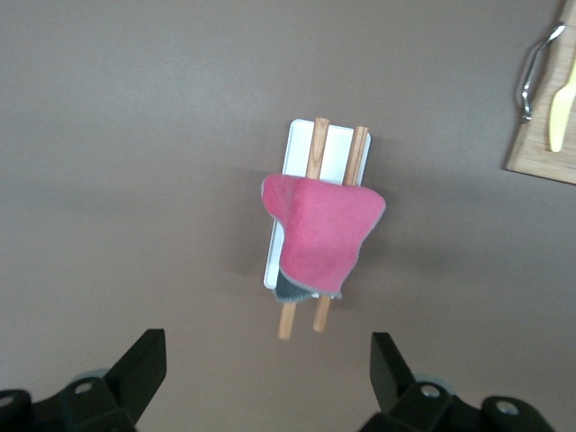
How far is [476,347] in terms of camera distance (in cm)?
52.7

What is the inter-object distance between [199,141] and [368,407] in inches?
19.10

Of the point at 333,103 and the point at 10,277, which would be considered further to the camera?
the point at 10,277

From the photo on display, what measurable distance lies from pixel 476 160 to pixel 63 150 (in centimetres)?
56.4

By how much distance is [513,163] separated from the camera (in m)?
0.453

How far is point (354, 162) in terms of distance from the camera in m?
0.369

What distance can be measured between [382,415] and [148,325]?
0.525 metres

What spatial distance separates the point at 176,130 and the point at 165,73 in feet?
0.242

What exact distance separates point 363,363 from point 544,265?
30.0 cm

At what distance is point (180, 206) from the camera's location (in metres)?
0.492

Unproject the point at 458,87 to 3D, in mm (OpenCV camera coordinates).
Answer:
(215, -169, 444)

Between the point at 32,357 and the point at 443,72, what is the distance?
29.27 inches

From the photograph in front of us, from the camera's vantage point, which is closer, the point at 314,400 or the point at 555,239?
the point at 555,239

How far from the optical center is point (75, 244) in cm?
51.0

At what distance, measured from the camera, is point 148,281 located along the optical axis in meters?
0.520

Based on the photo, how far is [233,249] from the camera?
0.505m

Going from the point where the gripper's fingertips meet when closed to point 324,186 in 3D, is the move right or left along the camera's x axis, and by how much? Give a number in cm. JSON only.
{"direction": "right", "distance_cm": 4.4}

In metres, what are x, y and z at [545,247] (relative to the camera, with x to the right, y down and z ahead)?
(0.360, 0.040, 0.488)

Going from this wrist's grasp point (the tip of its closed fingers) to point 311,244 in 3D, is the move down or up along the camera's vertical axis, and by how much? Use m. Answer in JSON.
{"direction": "up", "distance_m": 0.037}

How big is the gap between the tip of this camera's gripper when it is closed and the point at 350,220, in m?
0.231

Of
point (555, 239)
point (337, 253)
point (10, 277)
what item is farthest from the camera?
point (10, 277)

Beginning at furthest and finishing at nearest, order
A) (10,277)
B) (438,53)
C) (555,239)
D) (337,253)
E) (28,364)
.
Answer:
(28,364), (10,277), (555,239), (438,53), (337,253)

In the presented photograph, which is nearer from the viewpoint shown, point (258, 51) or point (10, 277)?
point (258, 51)

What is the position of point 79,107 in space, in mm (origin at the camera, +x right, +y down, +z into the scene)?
(-284, -151, 465)

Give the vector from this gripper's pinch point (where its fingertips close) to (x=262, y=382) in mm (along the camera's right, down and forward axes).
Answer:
(-35, 196, 390)

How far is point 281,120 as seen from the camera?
46.1cm

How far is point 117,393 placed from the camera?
0.371 feet
